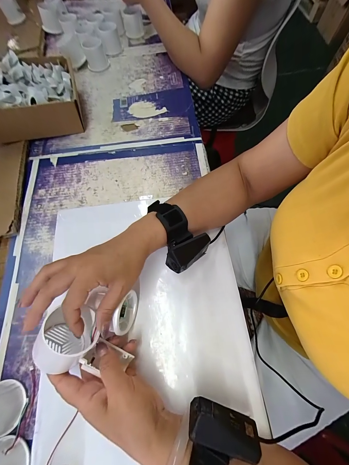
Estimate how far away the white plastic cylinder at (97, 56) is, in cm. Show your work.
Edges: (87, 35), (101, 71)
Physical span: about 10.0 cm
Span in the image = sqrt((101 - 87)^2 + (71 - 35)^2) = 39 px
Focal length: about 200 px
Depth = focal length * physical span / span in the image = 200 * 10.0 / 39 = 51.3 cm
